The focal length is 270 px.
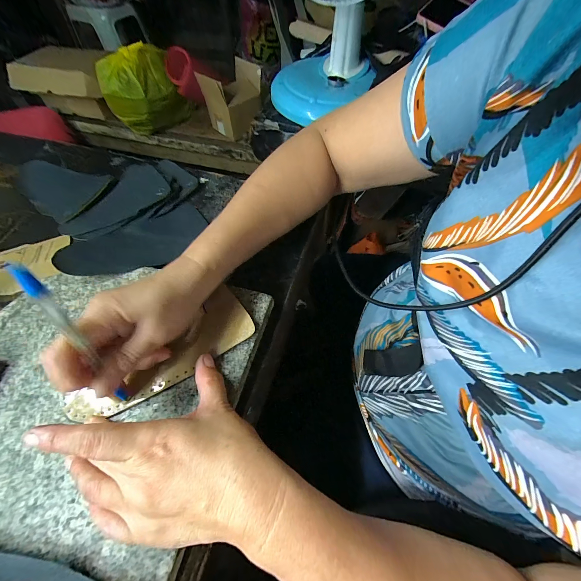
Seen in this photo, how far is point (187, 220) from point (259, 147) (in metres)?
0.418

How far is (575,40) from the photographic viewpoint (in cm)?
13.5

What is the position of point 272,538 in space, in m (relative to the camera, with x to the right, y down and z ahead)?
(-0.010, 0.140, 0.153)

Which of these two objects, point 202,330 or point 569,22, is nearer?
point 569,22

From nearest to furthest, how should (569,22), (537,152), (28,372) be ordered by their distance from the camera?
(569,22) < (537,152) < (28,372)

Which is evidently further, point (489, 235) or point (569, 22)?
point (489, 235)

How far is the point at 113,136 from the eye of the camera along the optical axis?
106.7 centimetres

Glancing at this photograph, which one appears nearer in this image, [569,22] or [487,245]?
[569,22]

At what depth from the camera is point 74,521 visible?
0.191 m

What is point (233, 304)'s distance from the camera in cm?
27.0

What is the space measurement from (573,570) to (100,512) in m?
0.306

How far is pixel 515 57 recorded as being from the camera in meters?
0.155

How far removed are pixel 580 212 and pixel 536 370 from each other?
0.328 ft

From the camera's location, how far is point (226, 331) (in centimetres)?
25.7

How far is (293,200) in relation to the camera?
28.0 centimetres

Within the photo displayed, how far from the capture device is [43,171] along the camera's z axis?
1.384 ft

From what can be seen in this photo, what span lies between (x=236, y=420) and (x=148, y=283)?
0.401 feet

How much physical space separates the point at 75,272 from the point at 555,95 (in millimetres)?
407

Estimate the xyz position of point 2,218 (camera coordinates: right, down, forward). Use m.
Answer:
(-0.407, -0.101, 0.382)

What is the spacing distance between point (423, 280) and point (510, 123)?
0.126 metres

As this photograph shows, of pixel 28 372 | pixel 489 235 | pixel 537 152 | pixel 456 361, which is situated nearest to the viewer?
pixel 537 152

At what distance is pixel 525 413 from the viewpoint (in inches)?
6.88

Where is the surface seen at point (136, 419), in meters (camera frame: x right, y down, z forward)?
(-0.127, 0.106, 0.224)
